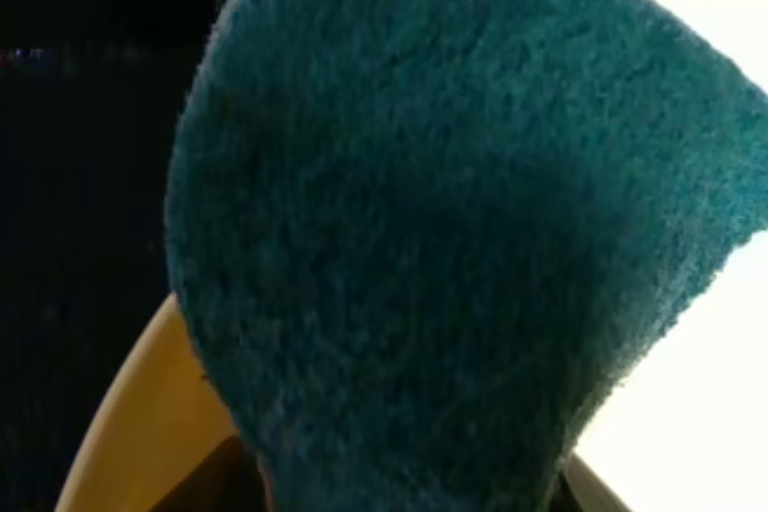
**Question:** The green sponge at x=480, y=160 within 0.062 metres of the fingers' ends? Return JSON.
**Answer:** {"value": true}

